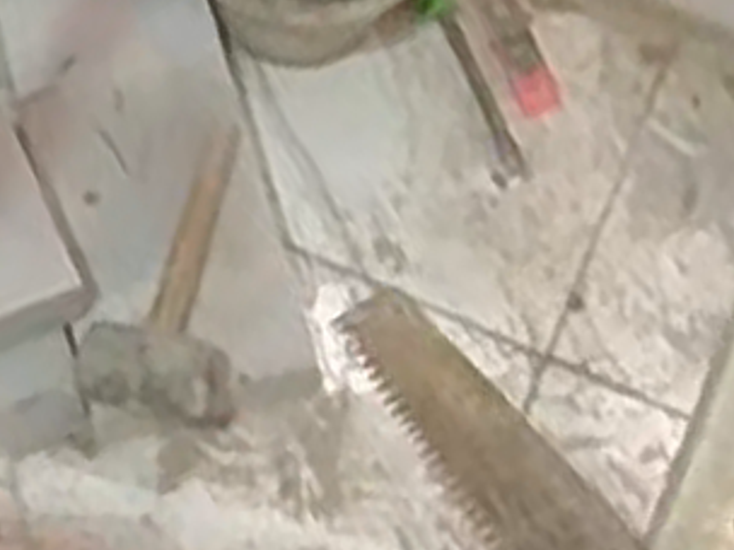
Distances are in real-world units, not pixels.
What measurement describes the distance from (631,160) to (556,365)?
220mm

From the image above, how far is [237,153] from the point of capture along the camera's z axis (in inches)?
56.36

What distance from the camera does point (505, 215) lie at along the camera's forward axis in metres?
1.55

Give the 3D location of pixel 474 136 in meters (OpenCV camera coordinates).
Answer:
(0.100, -0.131, 1.574)

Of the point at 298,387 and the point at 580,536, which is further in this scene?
the point at 298,387

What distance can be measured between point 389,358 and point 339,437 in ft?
2.58

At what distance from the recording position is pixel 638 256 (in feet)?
5.09

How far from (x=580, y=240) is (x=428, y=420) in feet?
3.04

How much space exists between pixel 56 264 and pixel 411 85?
0.43 metres

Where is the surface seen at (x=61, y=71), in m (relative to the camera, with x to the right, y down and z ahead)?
(-0.276, -0.184, 1.477)

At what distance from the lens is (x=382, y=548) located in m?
1.38

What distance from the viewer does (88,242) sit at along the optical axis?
141.4cm

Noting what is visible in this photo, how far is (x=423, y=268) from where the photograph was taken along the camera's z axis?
1530mm

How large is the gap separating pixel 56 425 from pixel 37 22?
367mm

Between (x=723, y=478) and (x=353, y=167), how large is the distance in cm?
93.6

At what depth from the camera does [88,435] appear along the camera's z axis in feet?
4.69

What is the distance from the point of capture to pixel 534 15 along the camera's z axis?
1.62 meters

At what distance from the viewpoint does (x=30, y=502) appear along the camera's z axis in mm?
1411

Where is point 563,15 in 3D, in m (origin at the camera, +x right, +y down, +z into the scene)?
(0.192, -0.254, 1.637)
